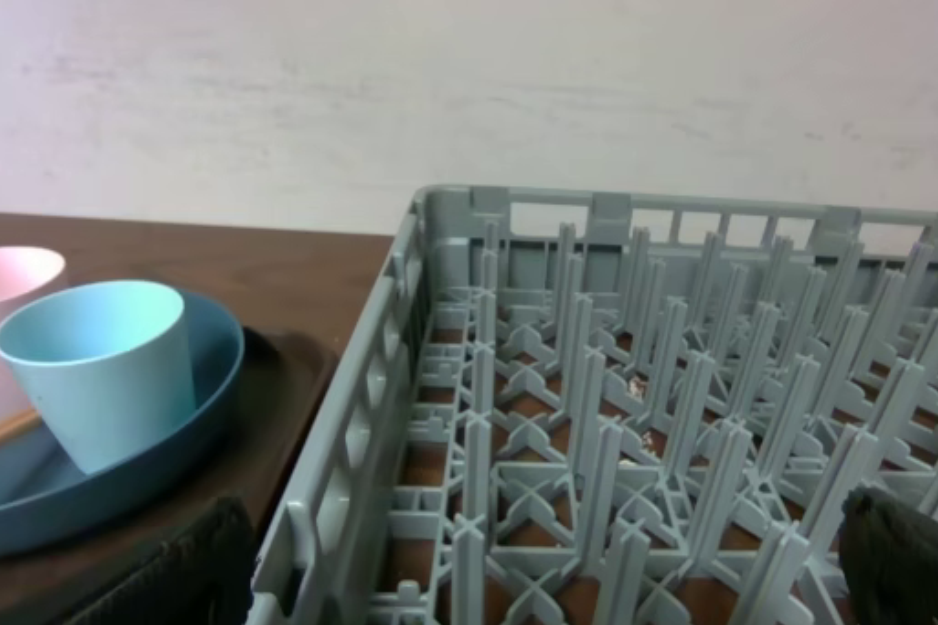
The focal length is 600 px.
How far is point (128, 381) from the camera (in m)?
0.270
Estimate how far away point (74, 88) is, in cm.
54.0
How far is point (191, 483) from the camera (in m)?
0.315
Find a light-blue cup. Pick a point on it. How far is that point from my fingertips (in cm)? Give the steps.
Where the fingertips would meet: at (532, 544), depth ≈ 9.5 cm
Light-blue cup: at (97, 384), depth ≈ 26.3 cm
Forward = object depth − fingertip depth = 26.3 − 9.5 = 16.8 cm
Right of the fingertips ≈ -19.5 cm
Down from the fingertips ≈ -0.9 cm
Straight-line distance = √(forward² + right² + down²) = √(16.8² + (-19.5)² + (-0.9)²) = 25.8 cm
